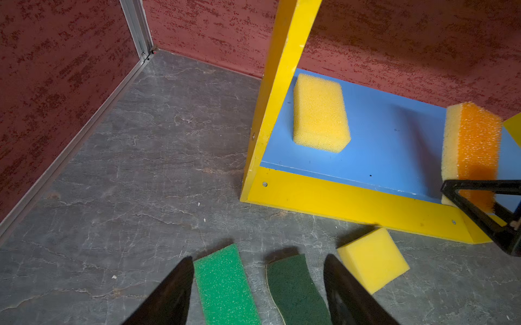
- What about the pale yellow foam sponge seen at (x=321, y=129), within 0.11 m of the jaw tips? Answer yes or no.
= no
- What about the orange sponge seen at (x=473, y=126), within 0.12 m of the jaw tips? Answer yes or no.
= no
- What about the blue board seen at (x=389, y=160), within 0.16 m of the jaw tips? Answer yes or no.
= no
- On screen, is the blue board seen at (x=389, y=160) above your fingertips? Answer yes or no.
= yes
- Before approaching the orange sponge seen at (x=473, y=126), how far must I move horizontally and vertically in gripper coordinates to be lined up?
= right: 0.244 m, up: 0.027 m
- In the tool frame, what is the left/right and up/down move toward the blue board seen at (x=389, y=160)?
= right: 0.191 m, down: 0.032 m
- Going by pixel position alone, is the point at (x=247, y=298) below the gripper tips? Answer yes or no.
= yes
